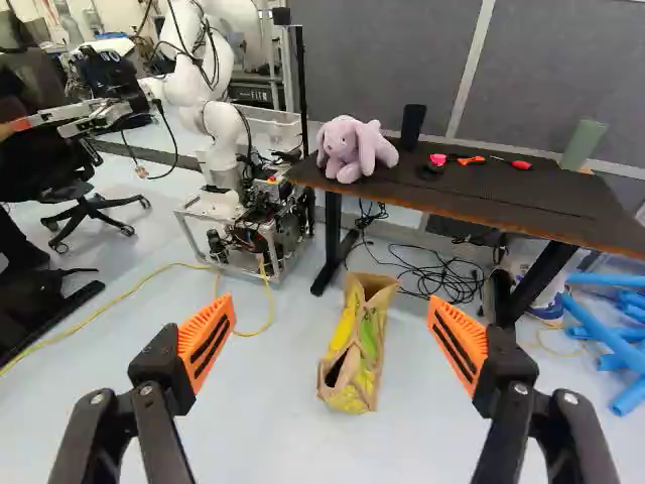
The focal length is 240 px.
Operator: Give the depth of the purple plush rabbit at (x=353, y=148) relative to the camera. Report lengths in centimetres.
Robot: 75.2 centimetres.
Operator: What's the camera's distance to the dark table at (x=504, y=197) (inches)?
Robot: 29.1 inches.
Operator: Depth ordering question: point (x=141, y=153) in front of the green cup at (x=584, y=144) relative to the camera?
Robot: No.
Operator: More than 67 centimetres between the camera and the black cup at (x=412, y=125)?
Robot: Yes.
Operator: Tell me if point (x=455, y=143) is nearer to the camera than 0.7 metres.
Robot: No.
